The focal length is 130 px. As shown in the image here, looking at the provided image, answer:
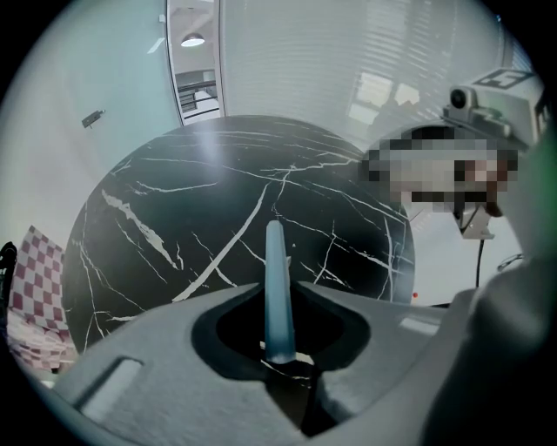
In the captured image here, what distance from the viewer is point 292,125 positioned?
392 mm

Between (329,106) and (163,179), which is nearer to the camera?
(163,179)

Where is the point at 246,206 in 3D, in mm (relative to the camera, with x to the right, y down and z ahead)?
(-42, -18, 165)

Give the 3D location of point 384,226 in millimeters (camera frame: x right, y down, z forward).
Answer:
(152, 9, 160)

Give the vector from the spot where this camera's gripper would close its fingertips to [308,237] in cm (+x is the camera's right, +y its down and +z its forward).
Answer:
(2.5, -3.4, 3.4)

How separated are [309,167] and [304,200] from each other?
9.1 centimetres

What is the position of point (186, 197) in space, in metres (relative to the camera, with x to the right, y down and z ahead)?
(-0.137, -0.033, 0.170)

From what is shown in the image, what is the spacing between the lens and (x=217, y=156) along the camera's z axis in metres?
0.241

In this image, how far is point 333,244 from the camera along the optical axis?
14.0 cm

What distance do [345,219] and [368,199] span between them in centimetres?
7.4

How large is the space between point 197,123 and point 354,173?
617 mm

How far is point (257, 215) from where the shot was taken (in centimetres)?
15.7

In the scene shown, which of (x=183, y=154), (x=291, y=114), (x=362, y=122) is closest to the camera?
(x=183, y=154)

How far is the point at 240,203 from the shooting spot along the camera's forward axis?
168 mm

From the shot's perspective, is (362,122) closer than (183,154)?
No

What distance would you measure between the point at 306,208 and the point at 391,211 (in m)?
0.150

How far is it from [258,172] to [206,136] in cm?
26.2

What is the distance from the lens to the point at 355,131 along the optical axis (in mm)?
384

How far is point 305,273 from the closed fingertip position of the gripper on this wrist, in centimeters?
2.0

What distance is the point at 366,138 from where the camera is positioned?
0.376 metres

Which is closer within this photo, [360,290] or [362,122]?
[360,290]

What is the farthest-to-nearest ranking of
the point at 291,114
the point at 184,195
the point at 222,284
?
the point at 291,114 → the point at 184,195 → the point at 222,284

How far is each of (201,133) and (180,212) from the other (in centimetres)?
33.6

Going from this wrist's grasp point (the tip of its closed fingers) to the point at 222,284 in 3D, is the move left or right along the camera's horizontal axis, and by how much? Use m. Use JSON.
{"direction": "left", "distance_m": 0.060}

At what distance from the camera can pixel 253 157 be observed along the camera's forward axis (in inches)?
9.50

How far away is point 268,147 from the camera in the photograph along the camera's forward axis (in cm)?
27.1
